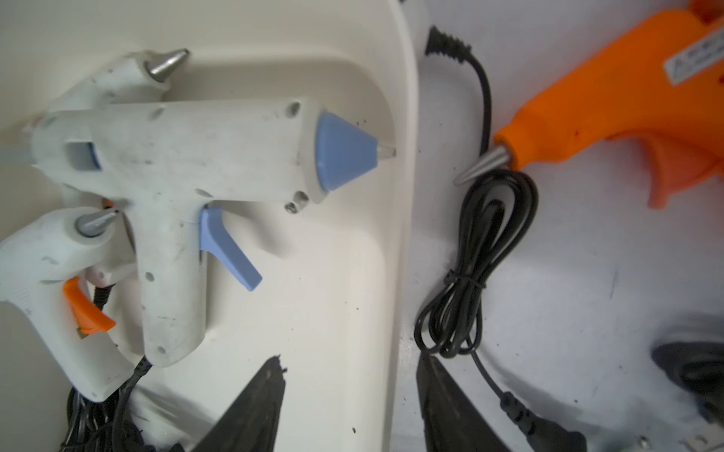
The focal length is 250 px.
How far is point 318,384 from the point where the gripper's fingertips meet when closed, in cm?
9.1

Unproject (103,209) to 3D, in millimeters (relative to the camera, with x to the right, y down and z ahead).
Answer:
(-126, -7, 127)

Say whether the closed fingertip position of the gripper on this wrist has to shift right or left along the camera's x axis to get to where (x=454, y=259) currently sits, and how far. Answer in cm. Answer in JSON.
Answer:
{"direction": "right", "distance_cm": 5.5}

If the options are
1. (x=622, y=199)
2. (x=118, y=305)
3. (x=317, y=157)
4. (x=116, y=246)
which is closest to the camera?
(x=317, y=157)

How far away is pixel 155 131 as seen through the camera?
103 mm

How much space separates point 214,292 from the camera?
0.168 metres

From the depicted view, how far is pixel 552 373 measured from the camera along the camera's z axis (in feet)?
0.467

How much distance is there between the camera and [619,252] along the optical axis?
12.5cm

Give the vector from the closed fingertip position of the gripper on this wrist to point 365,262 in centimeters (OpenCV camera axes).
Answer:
(0.6, -3.1, 5.2)

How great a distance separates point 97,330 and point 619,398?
299 millimetres

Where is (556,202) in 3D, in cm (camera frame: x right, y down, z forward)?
(10.1, -1.1, 12.7)

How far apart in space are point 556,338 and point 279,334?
0.162 metres

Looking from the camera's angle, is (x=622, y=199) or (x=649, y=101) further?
(x=622, y=199)

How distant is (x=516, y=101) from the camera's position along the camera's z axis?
0.122m

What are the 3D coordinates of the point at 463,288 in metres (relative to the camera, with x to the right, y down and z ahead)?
(0.056, 0.030, 0.130)

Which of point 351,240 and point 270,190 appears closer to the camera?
point 270,190

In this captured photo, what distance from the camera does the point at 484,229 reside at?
12.5 centimetres

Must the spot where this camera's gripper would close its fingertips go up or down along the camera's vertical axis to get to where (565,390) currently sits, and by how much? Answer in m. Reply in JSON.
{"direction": "down", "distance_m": 0.036}

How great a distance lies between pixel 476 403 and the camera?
0.507ft

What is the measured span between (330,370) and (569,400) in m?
0.139

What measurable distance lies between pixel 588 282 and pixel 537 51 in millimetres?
109

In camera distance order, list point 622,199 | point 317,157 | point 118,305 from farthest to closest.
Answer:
point 118,305 > point 622,199 > point 317,157

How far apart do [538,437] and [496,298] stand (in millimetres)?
68

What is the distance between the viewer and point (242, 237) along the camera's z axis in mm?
156

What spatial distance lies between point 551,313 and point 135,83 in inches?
9.31

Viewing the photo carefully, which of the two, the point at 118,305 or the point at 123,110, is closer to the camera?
the point at 123,110

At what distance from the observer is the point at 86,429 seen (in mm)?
205
